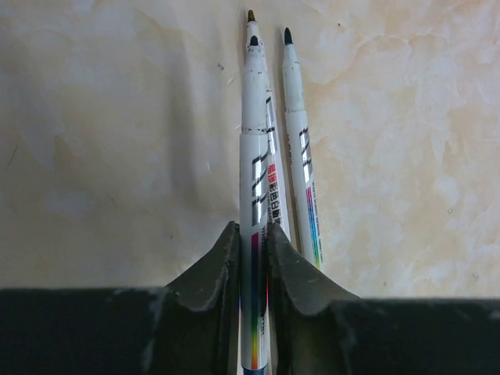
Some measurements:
Along the viewing direction, how far away is the pen at (255,151)? Answer in cm. Answer: It's about 11.9cm away.
Can you confirm the jaws are lined up with the pen at (255,151) to within 2cm? True or false? Answer: false
